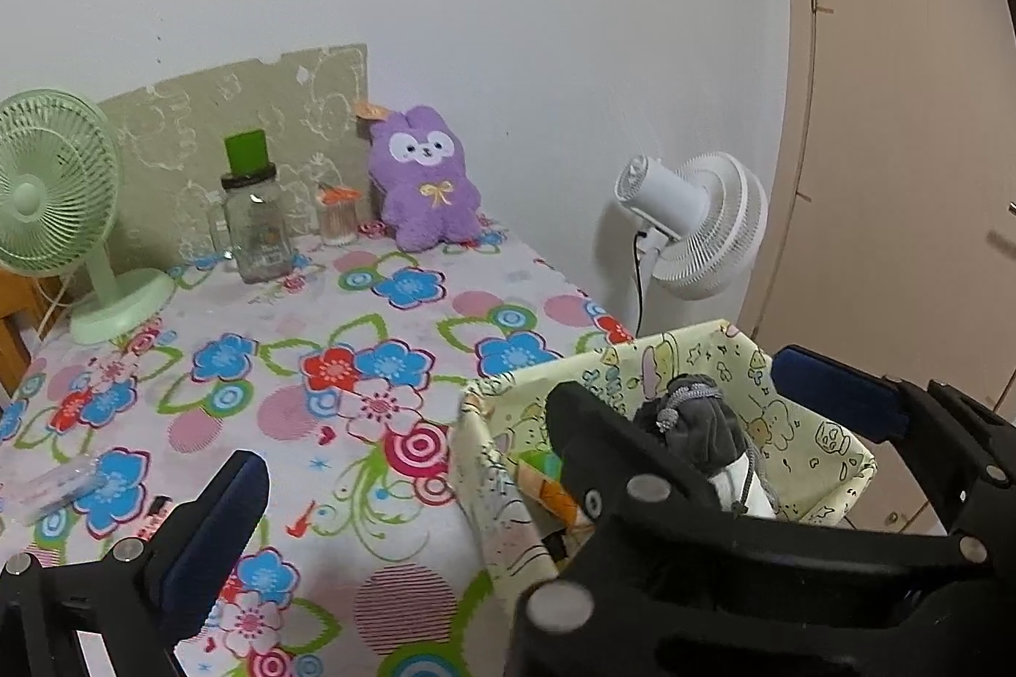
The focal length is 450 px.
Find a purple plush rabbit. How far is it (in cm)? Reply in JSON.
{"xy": [415, 155], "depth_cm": 57.5}
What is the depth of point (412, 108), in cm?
62.1
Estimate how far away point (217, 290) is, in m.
0.535
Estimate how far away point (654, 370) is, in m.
0.259
